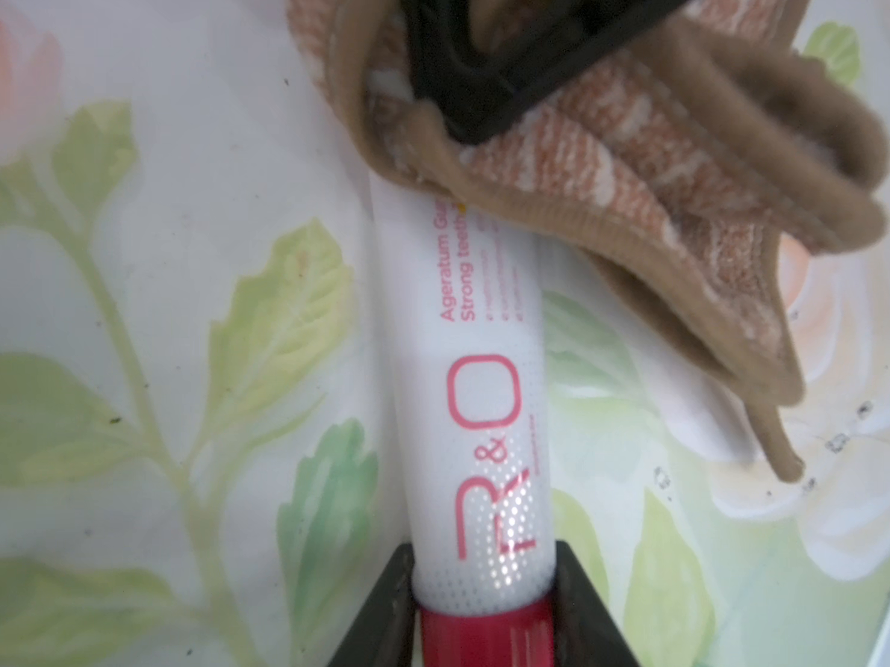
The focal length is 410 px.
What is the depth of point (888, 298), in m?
0.132
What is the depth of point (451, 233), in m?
0.084
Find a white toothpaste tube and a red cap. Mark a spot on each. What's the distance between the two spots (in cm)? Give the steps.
White toothpaste tube: at (460, 271), depth ≈ 8.3 cm
Red cap: at (488, 658), depth ≈ 7.6 cm
Offset in the image plane ≈ 7.0 cm
Depth offset = 8.3 − 7.6 = 0.7 cm
Straight-line distance = √(offset in the image plane² + depth offset²) = √(7.0² + 0.7²) = 7.0 cm
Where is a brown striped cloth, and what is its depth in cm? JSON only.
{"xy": [701, 148], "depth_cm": 6.5}
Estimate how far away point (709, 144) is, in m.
0.065
